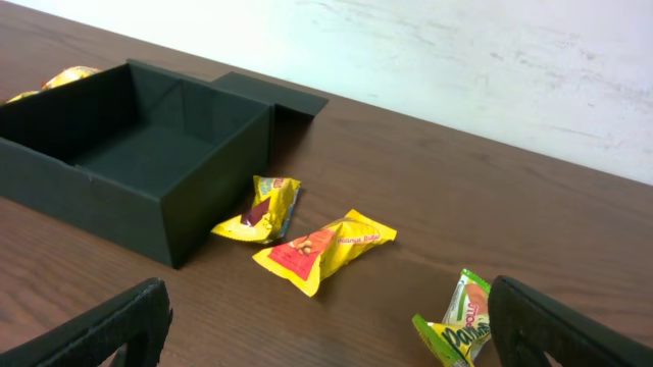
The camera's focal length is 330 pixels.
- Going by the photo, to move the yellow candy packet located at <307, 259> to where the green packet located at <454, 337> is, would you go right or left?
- right
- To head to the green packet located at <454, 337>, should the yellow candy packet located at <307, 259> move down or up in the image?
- down
